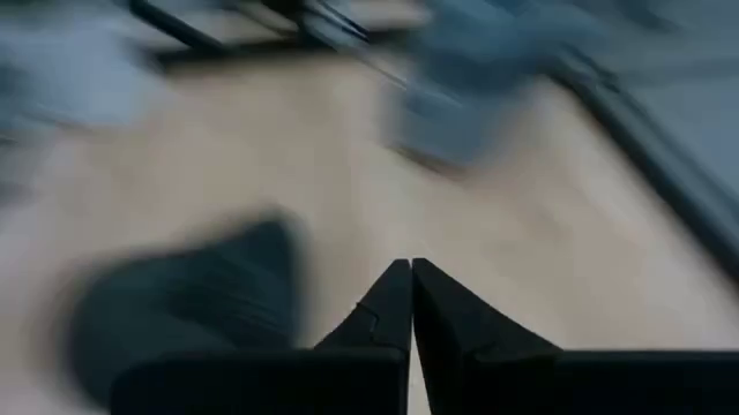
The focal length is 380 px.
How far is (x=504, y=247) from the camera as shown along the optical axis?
345 mm

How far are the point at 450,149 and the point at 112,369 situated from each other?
353 millimetres

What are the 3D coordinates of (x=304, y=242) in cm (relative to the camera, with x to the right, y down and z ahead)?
(-6.2, 3.0, 35.2)

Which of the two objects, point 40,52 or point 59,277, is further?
point 40,52

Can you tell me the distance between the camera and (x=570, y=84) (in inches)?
19.62

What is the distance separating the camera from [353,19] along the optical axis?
0.59 meters

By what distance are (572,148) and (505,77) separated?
124mm

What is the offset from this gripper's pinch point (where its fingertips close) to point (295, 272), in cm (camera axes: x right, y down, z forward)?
(-7.6, 3.5, 21.7)

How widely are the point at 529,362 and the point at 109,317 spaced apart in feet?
1.13

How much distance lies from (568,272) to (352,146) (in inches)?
10.09

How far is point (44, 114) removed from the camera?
0.47 metres

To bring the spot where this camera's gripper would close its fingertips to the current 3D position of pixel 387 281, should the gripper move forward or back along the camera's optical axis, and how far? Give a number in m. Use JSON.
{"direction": "back", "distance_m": 0.022}

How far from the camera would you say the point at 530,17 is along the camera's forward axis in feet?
1.15

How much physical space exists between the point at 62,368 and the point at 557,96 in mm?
581

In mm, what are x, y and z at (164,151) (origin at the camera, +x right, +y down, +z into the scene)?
(-239, -69, 432)

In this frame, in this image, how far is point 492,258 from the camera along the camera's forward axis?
338mm

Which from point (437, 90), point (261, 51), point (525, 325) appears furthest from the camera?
point (261, 51)

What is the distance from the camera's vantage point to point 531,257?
1.107ft

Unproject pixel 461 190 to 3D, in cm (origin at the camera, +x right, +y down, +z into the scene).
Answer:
(9.4, -2.1, 38.8)

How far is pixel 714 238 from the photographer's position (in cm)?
32.9

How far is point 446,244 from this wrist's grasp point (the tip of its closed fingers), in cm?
24.6

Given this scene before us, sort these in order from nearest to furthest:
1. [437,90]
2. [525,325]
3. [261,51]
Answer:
[525,325] < [437,90] < [261,51]

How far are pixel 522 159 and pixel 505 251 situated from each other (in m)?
0.13

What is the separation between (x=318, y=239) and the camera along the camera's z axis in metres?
0.35

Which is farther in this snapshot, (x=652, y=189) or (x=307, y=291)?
(x=652, y=189)

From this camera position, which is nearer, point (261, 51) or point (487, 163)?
point (487, 163)

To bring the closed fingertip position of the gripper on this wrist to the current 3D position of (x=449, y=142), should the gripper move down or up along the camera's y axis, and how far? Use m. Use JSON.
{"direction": "up", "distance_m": 0.092}
